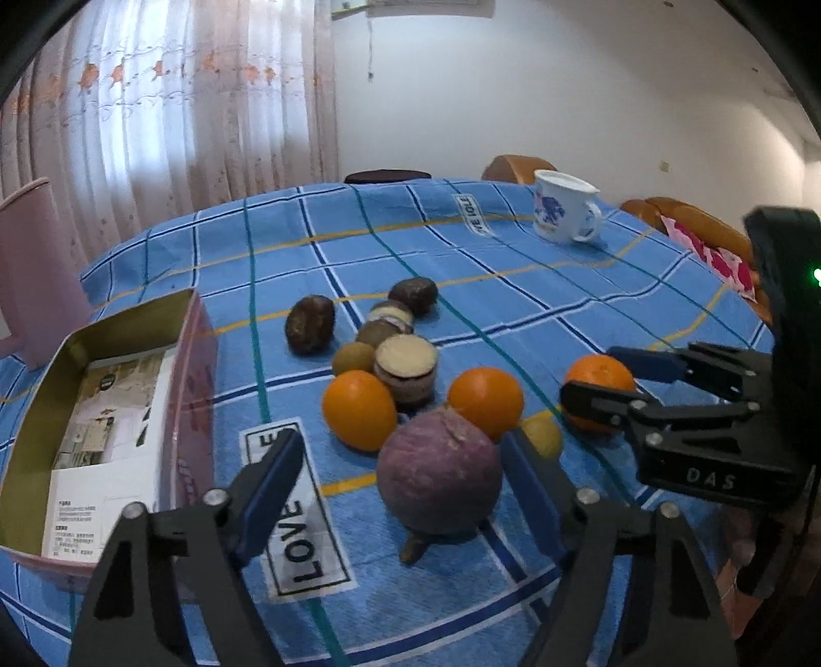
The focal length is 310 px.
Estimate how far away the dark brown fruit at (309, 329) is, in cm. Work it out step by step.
Actual size ~ 3.9 cm
Opposite edges: (309, 295), (309, 353)
Size in the image = 353 - 295 = 58 px
Depth = focal length * actual size / size in the image = 310 * 3.9 / 58 = 20.8 cm
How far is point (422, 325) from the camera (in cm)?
23.4
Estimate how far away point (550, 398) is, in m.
0.177
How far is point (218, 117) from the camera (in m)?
0.906
